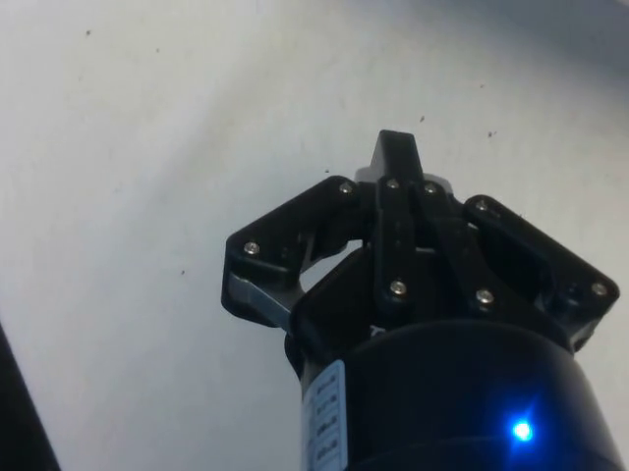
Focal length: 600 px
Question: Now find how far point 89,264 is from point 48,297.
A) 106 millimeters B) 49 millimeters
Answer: B) 49 millimeters

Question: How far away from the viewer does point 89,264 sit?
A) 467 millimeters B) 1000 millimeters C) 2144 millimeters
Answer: A) 467 millimeters

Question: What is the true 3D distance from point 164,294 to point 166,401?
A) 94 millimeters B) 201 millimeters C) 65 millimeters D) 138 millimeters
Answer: A) 94 millimeters

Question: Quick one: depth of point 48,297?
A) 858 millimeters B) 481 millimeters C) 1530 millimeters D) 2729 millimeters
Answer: B) 481 millimeters

